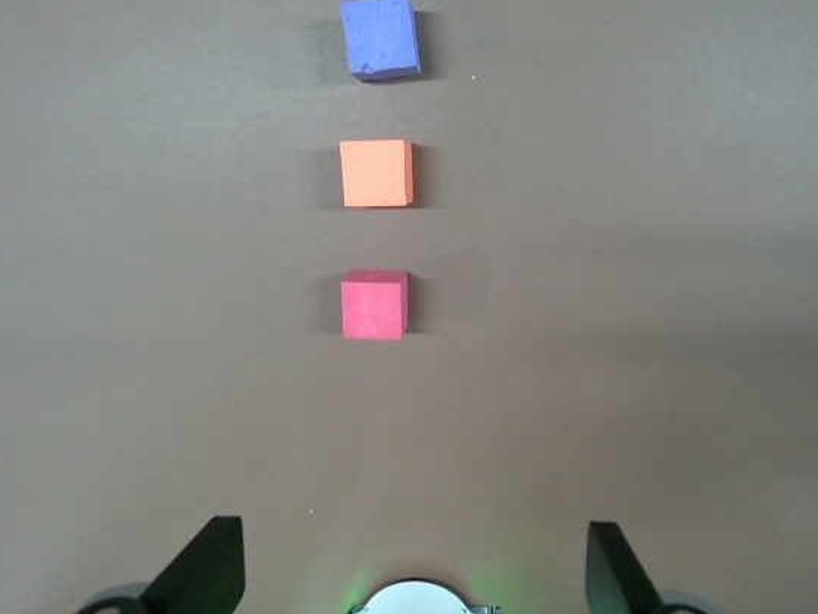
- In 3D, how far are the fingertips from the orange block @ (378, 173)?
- ~0.435 meters
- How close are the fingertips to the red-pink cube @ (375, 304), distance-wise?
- ~0.436 meters
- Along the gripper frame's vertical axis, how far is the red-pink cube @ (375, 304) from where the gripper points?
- up 0.053 meters
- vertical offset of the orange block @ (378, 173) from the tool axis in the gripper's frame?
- up 0.176 meters
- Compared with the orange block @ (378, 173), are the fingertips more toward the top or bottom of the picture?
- bottom
